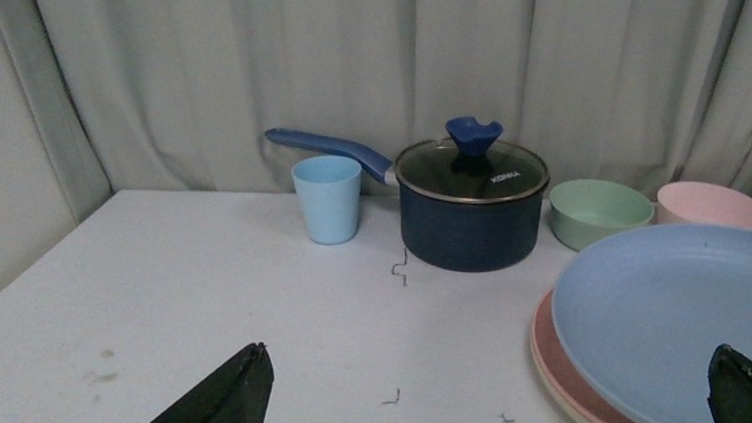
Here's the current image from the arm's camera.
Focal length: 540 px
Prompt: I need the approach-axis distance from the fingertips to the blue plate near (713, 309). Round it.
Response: 30 centimetres ahead.

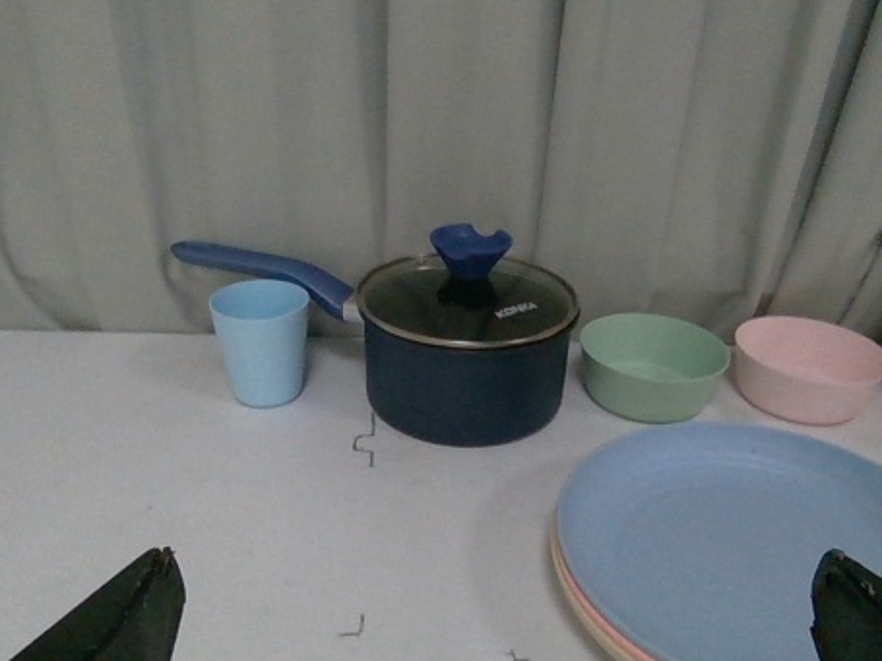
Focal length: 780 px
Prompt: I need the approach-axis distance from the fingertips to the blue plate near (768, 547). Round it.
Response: 28 centimetres ahead.

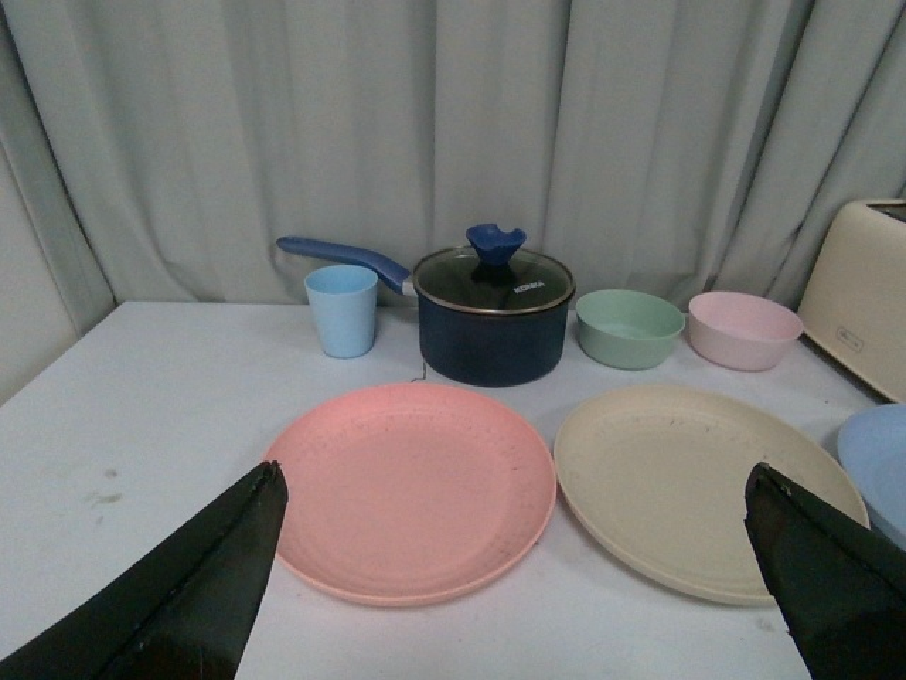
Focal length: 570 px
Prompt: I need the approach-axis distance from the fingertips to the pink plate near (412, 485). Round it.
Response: 26 centimetres ahead.

